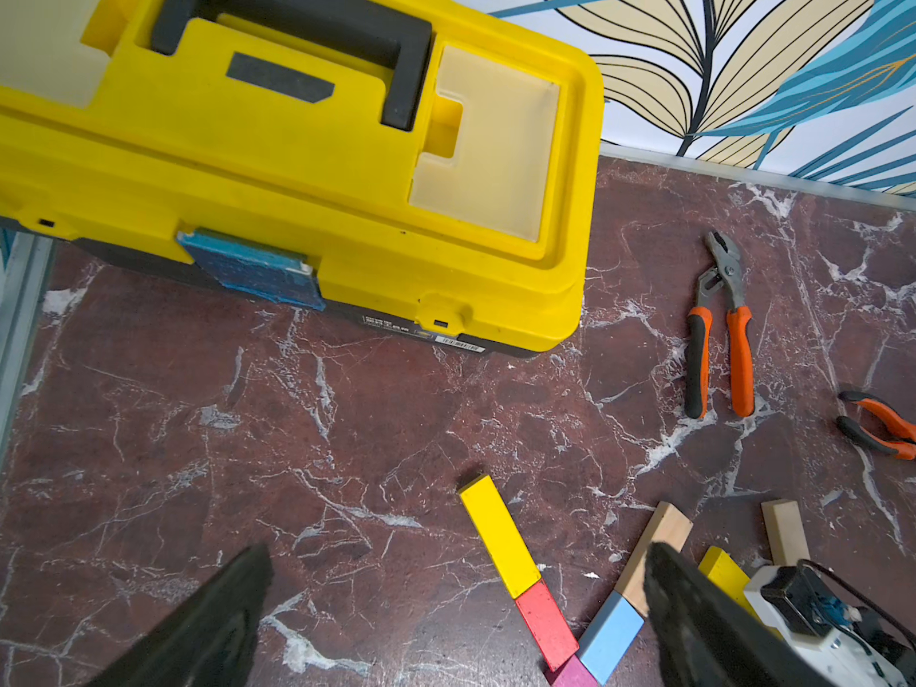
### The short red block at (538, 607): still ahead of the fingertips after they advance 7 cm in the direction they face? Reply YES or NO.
YES

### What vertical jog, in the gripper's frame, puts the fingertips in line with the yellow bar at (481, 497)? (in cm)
16.9 cm down

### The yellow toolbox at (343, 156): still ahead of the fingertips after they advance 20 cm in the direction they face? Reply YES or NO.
NO

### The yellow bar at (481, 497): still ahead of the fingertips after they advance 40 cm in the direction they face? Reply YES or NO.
NO

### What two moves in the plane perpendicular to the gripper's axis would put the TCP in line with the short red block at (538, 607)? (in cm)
6.9 cm to the right, then 23.9 cm down

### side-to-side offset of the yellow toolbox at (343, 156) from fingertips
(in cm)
5.4 cm to the left

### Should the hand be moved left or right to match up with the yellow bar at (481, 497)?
right

